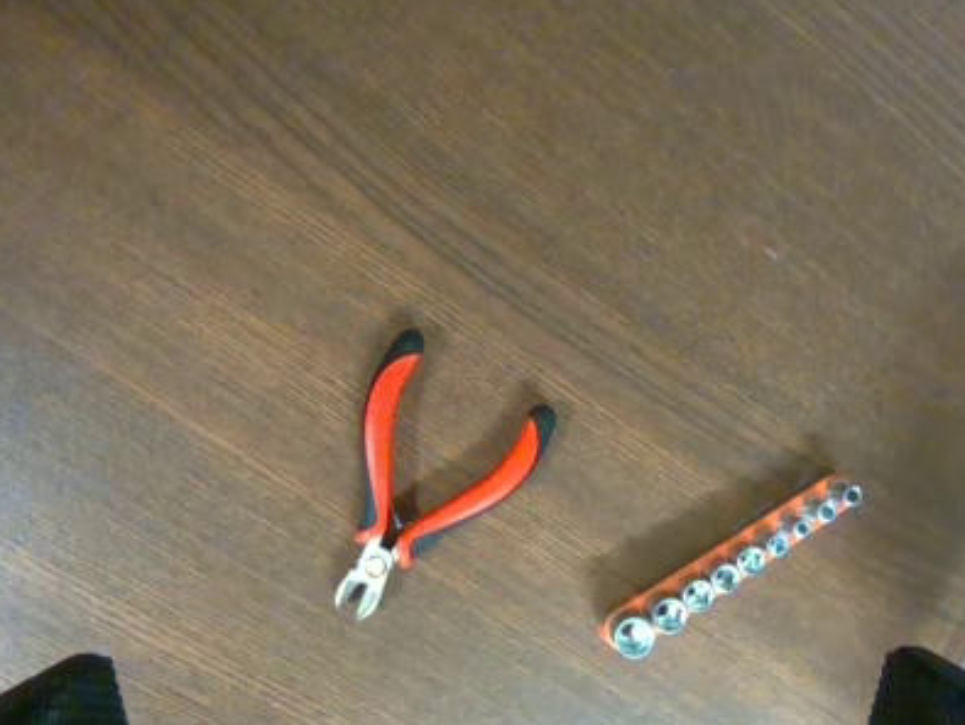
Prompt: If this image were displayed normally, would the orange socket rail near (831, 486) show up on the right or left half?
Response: Right.

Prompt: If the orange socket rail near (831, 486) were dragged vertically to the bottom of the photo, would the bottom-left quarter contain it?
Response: No.

